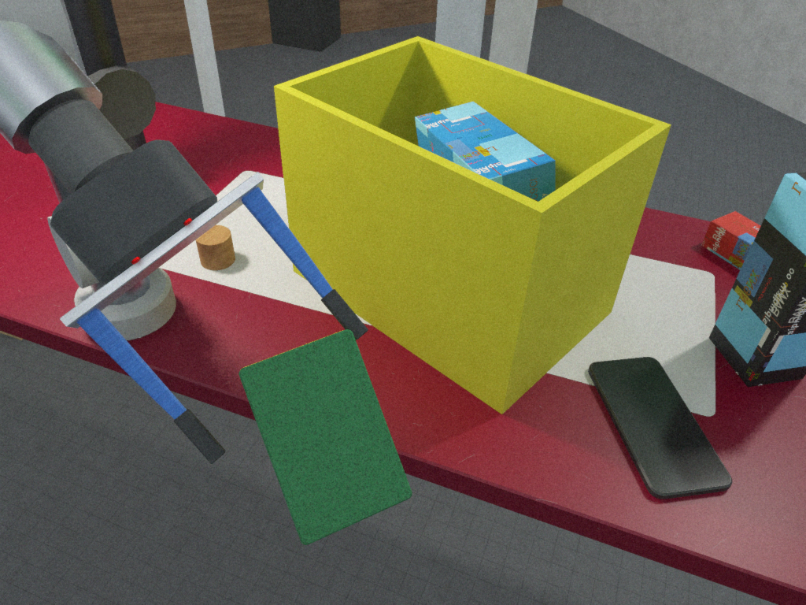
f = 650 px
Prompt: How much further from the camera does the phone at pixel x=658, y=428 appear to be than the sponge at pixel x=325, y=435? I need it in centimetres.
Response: 21.9 centimetres

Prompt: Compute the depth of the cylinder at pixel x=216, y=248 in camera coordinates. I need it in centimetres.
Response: 72.9 centimetres

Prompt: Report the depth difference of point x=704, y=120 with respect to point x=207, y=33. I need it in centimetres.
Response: 73.0 centimetres

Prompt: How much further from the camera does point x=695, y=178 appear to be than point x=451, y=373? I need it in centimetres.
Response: 189.7 centimetres

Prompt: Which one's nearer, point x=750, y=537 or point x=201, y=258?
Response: point x=750, y=537

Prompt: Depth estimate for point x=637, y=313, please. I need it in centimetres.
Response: 71.2 centimetres

